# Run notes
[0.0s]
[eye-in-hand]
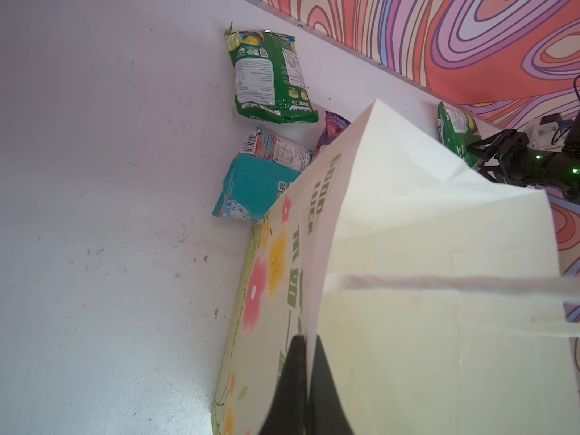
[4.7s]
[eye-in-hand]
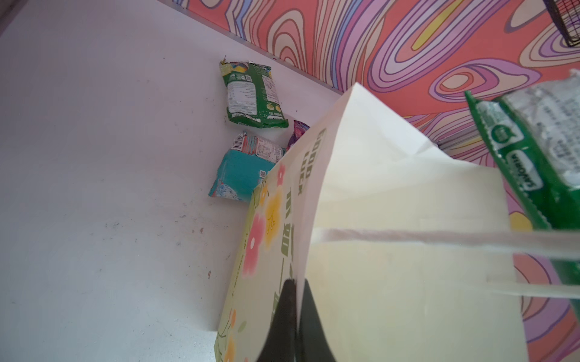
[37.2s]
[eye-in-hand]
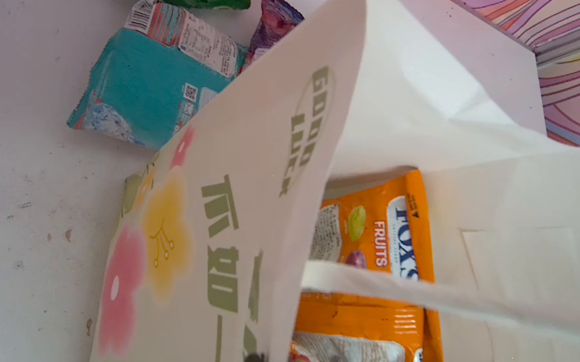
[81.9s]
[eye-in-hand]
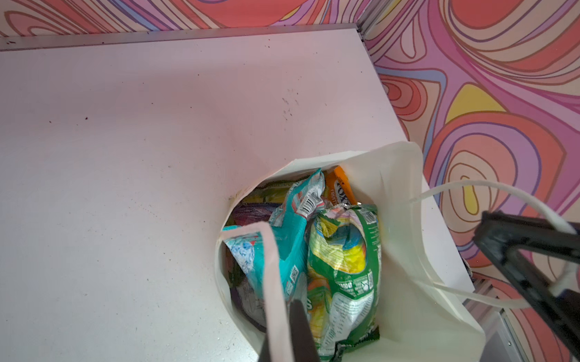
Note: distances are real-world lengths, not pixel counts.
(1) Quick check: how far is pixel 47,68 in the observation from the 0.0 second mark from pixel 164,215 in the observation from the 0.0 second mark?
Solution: The estimated distance from pixel 164,215 in the observation from the 0.0 second mark to pixel 47,68 in the observation from the 0.0 second mark is 20.5 cm.
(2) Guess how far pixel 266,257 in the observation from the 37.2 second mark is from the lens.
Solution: The distance between the lens and pixel 266,257 in the observation from the 37.2 second mark is 9.1 cm.
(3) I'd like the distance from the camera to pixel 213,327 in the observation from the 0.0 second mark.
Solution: By my estimate, pixel 213,327 in the observation from the 0.0 second mark is 29.6 cm from the camera.
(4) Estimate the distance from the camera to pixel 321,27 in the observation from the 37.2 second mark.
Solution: Measured from the camera, pixel 321,27 in the observation from the 37.2 second mark is 10.6 cm away.
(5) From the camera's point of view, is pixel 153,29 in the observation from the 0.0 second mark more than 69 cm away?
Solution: no
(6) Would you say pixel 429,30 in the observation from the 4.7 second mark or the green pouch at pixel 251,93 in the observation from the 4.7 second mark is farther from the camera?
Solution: Of pixel 429,30 in the observation from the 4.7 second mark and the green pouch at pixel 251,93 in the observation from the 4.7 second mark, the one farther from the camera is pixel 429,30 in the observation from the 4.7 second mark.
